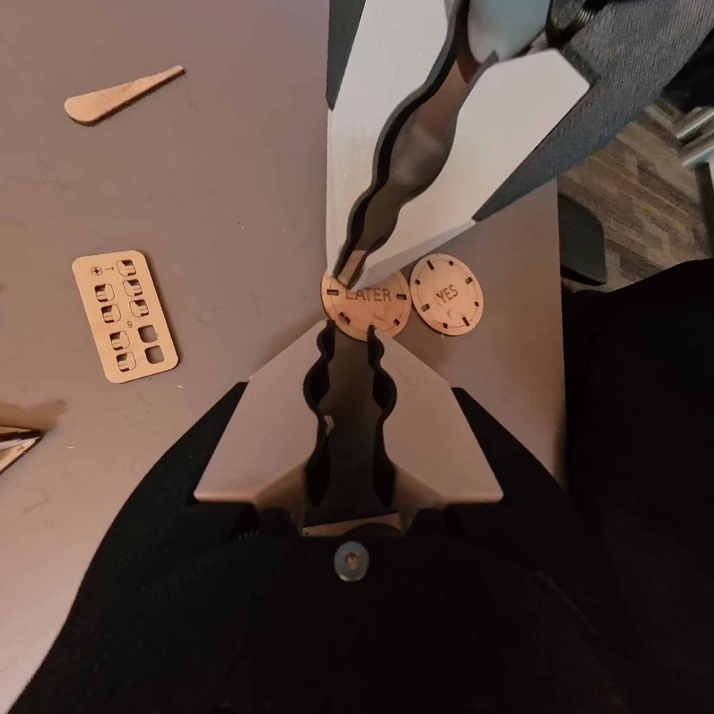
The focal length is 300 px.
nearer to lens (the round wooden disc @ (365,307) / the spot at pixel (9,455)) ... spot at pixel (9,455)
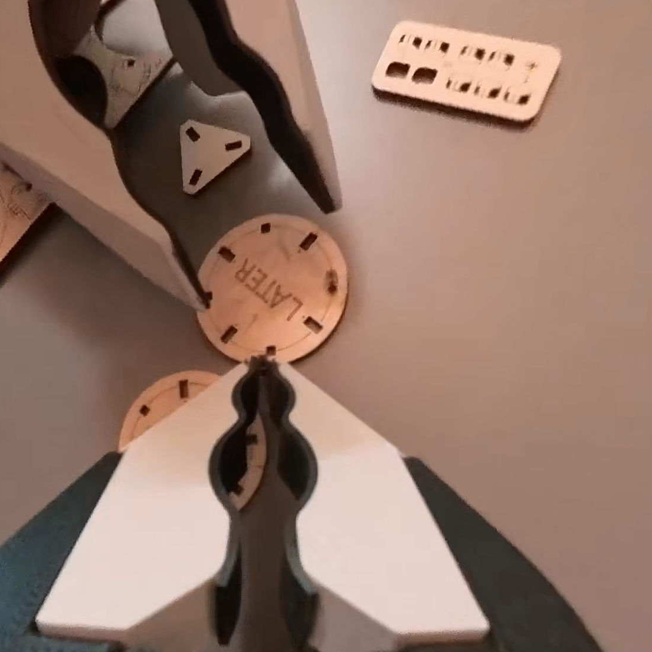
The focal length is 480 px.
nearer to lens (the spot at pixel (511,556) / the disc @ (272,294)) ... spot at pixel (511,556)
